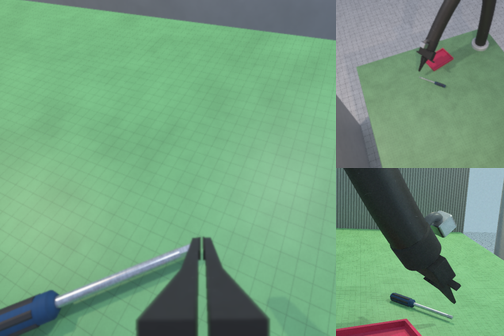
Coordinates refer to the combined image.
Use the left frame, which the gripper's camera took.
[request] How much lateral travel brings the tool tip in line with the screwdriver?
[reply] left by 8.2cm
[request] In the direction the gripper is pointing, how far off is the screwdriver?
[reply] 1.4cm
